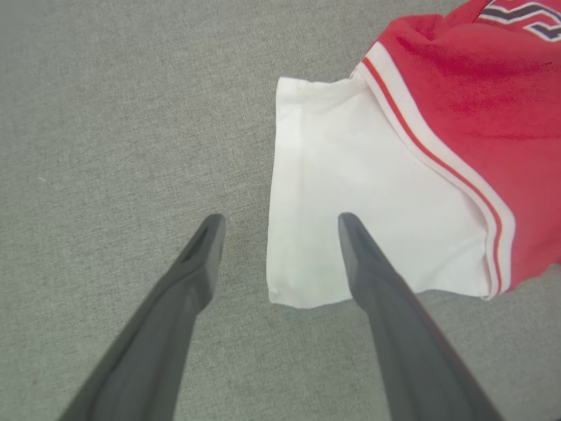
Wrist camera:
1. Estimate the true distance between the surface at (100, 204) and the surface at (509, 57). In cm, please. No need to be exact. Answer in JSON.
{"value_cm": 26}
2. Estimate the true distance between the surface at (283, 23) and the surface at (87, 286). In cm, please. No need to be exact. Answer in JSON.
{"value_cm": 22}
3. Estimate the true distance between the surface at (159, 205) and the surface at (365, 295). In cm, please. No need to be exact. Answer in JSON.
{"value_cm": 15}
